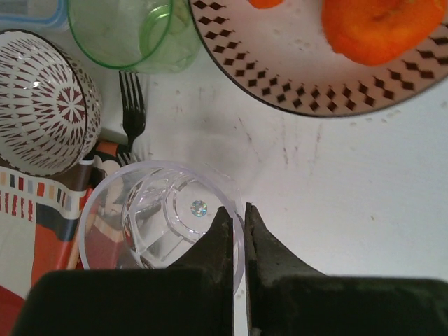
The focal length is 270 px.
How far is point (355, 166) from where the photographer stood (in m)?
0.22

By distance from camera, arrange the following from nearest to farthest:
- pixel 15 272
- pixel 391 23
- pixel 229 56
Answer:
pixel 391 23
pixel 229 56
pixel 15 272

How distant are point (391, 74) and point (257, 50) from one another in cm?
9.5

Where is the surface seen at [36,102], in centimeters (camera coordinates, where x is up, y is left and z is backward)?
(6.3, 17.8, -25.5)

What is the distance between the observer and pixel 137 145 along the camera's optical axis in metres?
0.26

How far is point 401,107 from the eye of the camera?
0.20 meters

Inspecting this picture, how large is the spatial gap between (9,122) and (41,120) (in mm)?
25

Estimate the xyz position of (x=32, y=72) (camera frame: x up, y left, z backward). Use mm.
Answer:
(86, 171, -242)

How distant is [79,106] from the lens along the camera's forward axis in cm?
25.2

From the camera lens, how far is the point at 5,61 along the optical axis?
0.23 m

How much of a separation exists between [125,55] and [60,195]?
15.0 cm

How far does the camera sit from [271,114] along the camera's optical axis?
0.743 ft

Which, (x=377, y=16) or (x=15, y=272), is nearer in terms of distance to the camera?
(x=377, y=16)

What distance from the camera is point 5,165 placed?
0.956 feet

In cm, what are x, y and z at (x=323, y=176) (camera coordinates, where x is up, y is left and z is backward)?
(-0.6, -8.1, -22.4)

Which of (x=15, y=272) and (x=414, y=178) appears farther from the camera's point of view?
(x=15, y=272)

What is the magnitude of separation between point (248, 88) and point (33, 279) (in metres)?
0.30

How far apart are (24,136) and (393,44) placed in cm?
30.0

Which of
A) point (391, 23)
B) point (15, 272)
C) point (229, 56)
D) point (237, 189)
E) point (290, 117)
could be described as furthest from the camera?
point (15, 272)

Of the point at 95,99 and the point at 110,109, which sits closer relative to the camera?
the point at 95,99

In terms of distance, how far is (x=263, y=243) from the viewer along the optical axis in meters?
0.09

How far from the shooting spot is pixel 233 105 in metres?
0.23

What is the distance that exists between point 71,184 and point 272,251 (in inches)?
8.77
